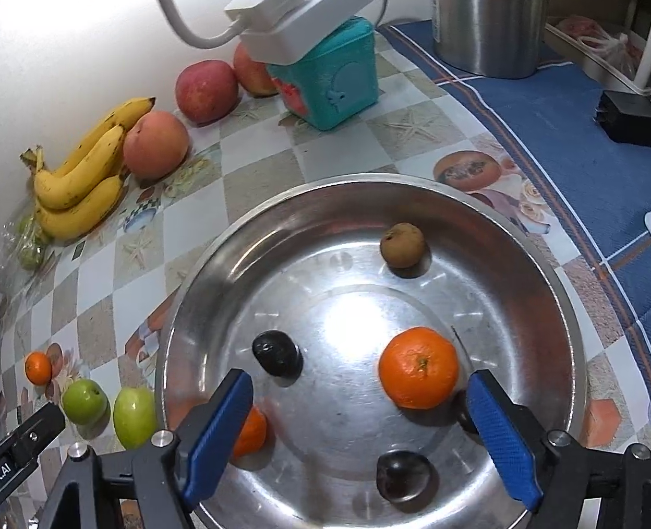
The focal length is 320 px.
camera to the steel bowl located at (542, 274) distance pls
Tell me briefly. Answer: Around 137 mm.
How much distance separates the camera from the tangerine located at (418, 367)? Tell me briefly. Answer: Depth: 134 mm.
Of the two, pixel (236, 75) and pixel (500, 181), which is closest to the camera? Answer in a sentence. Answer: Pixel (500, 181) is closer to the camera.
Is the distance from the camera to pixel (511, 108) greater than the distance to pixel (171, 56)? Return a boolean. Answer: False
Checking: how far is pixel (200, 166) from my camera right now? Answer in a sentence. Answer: It's roughly 291 mm from the lens.
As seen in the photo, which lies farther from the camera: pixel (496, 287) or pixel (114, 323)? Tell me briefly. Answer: Pixel (114, 323), by depth.
